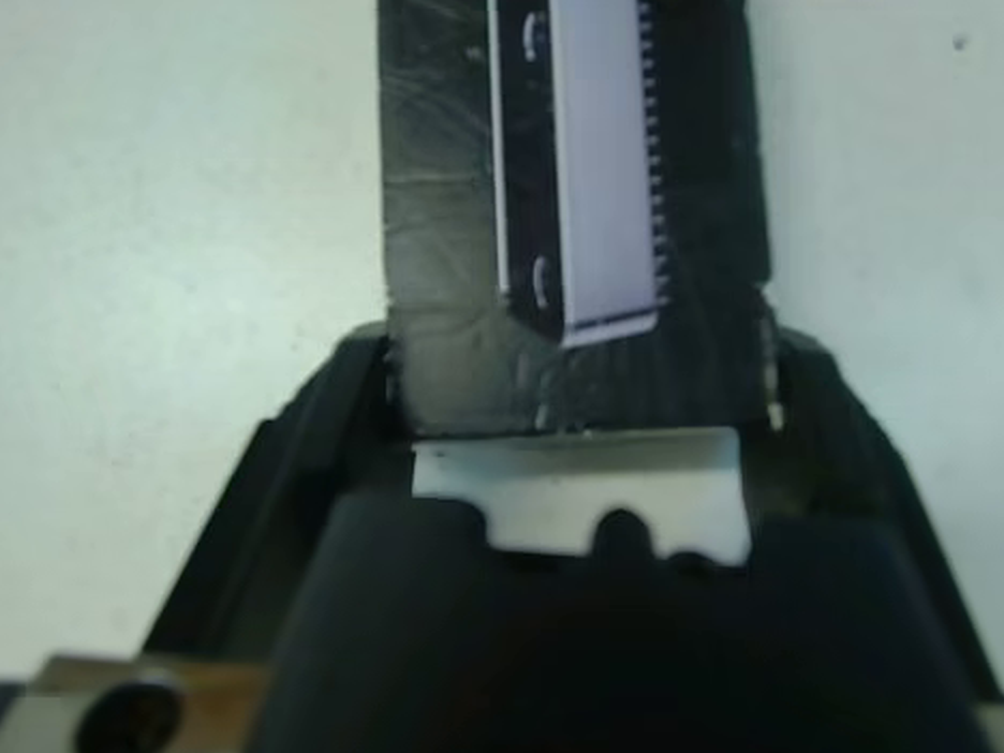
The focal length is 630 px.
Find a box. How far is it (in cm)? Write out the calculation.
Location: (578, 264)
Opposite edges: (382, 157), (757, 139)
Apparent span = √((757 - 382)² + (157 - 139)²) = 375 px
True span ≈ 5.5 cm
Depth = focal length · true span / apparent span = 630 · 5.5 / 375 = 9.2 cm
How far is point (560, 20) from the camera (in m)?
0.094
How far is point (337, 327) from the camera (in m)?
0.108
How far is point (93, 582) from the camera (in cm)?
10.1
